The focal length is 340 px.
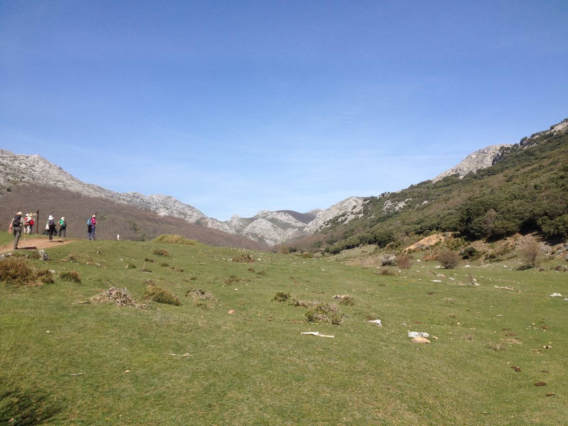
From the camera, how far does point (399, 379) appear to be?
8.93m

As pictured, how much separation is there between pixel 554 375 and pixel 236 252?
32.1 meters

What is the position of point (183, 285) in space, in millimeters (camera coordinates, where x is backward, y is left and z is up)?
(-19766, 5748, -4172)

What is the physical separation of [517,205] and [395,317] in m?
50.2

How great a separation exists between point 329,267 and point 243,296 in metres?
17.0

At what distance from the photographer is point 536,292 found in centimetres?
2372

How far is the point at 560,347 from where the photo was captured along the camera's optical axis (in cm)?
1318

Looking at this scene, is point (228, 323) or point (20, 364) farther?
point (228, 323)

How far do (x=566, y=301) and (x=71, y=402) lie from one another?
82.0ft

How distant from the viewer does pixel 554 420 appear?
25.6 feet

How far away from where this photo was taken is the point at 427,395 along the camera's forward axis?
8289mm

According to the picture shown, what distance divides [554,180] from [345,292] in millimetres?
57983

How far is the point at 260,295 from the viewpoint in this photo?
19.2 metres

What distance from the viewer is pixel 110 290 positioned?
12523 mm

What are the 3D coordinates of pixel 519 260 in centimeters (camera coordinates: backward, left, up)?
(-4184, -2868, -578)

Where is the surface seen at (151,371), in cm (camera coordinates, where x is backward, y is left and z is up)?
(-746, 287, -343)

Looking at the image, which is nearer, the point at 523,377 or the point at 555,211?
the point at 523,377

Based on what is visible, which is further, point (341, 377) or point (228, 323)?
point (228, 323)

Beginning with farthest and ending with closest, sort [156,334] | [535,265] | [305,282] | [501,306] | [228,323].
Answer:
1. [535,265]
2. [305,282]
3. [501,306]
4. [228,323]
5. [156,334]

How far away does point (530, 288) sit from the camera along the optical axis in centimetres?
2553

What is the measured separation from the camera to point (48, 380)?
636cm

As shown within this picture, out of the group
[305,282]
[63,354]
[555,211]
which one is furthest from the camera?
[555,211]

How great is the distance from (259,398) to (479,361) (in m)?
8.41
